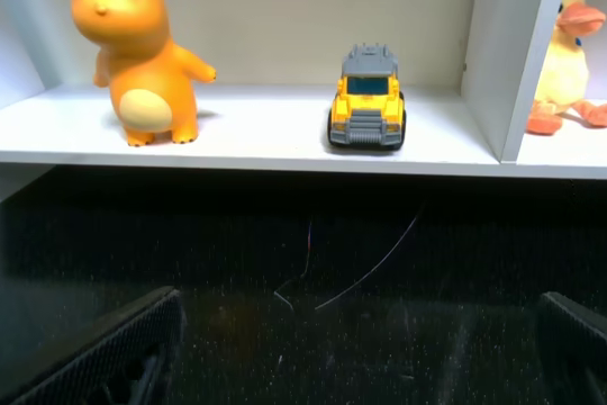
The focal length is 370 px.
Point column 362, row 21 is 7.2 cm above the shelf.
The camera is 14.5 cm above the shelf.
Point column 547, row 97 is 2.7 cm above the shelf.
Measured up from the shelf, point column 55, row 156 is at 0.0 cm.
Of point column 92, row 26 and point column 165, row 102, point column 165, row 102 is lower.
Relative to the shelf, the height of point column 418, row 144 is 0.0 cm.
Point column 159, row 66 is 6.9 cm above the shelf.
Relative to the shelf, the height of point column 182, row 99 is 4.0 cm.
